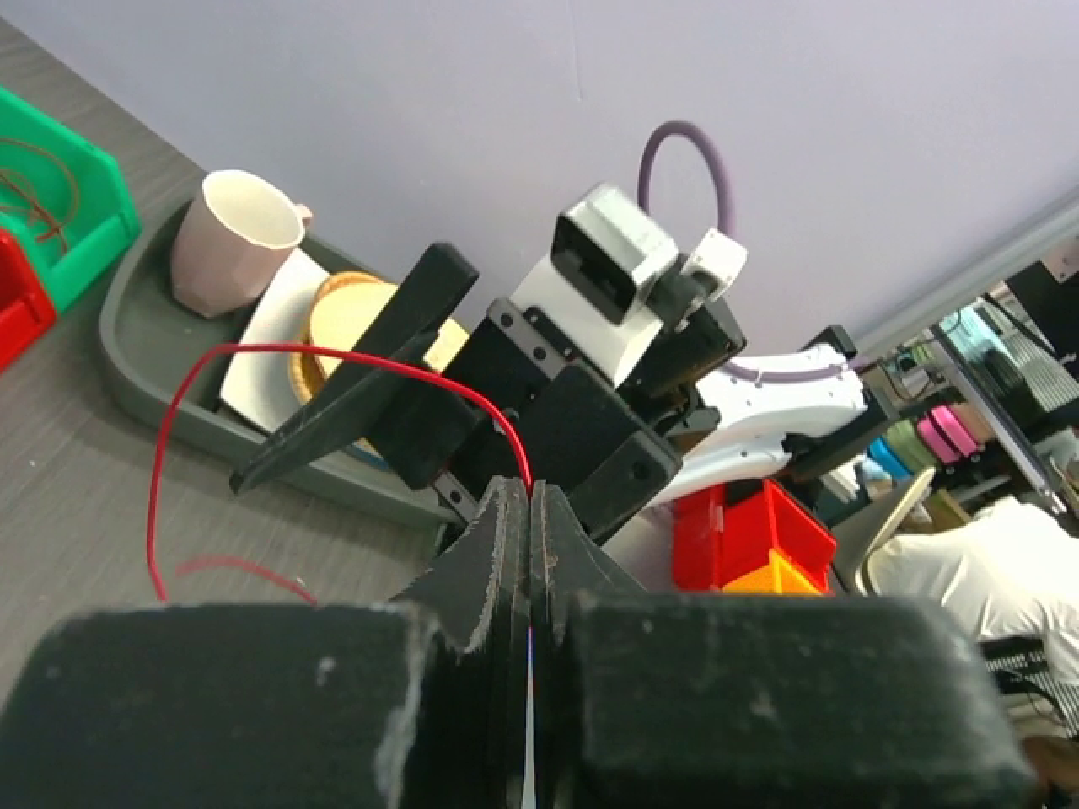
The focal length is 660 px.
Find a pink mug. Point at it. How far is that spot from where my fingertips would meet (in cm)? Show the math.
Where the fingertips would meet: at (526, 489), depth ~ 14.9 cm
Pink mug: at (241, 228), depth ~ 54.8 cm
Ahead = object depth - fingertip depth = 54.8 - 14.9 = 39.9 cm
Right of the fingertips ~ -24.6 cm
Down from the fingertips ~ -16.8 cm
Distance = sqrt(ahead**2 + right**2 + down**2) = sqrt(39.9**2 + (-24.6)**2 + (-16.8)**2) = 49.8 cm
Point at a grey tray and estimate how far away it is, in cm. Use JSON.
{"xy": [152, 337], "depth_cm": 53.4}
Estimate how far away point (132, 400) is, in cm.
45.8
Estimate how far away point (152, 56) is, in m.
0.661
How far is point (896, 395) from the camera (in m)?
0.990
